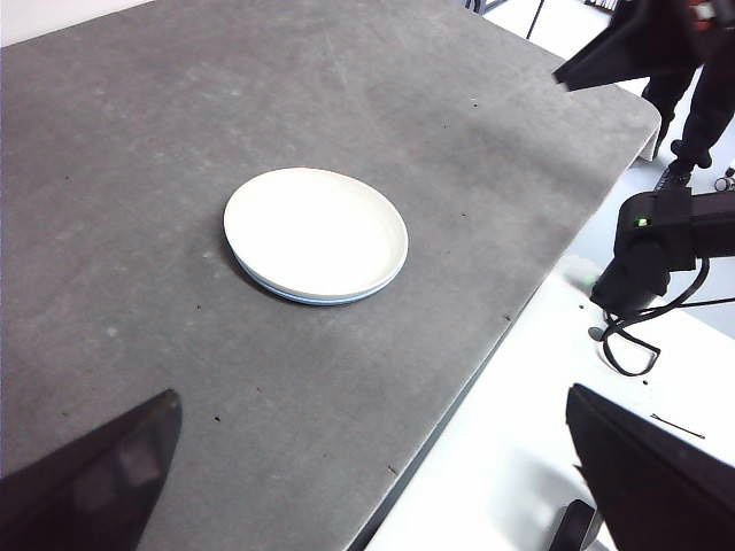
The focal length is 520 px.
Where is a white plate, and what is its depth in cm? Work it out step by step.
Location: (315, 234)
Edge pixels: (226, 235), (407, 235)
Span in pixels = 407 - 226 = 181 px
Physical span ≈ 20.0 cm
Depth = focal length × physical span / span in pixels = 520 × 20.0 / 181 = 57.5 cm
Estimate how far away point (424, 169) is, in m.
0.724
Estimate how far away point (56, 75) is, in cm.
71.2
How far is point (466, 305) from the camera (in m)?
0.584
